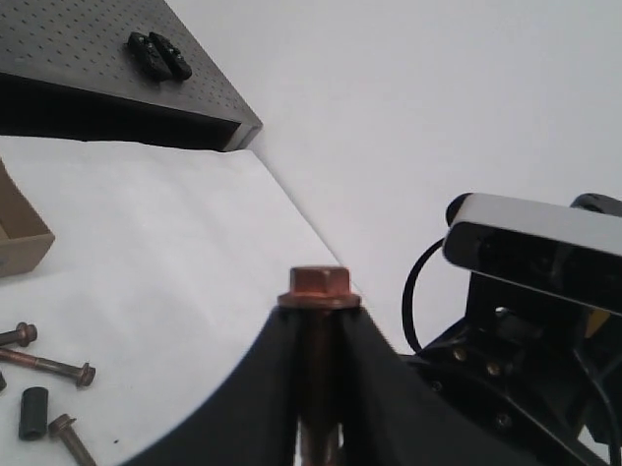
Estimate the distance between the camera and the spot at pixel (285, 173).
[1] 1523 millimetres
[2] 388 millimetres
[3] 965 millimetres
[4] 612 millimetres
[3] 965 millimetres
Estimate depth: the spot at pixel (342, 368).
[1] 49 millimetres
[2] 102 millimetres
[2] 102 millimetres
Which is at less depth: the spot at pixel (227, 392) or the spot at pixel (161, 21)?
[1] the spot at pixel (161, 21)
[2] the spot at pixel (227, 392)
[2] the spot at pixel (227, 392)
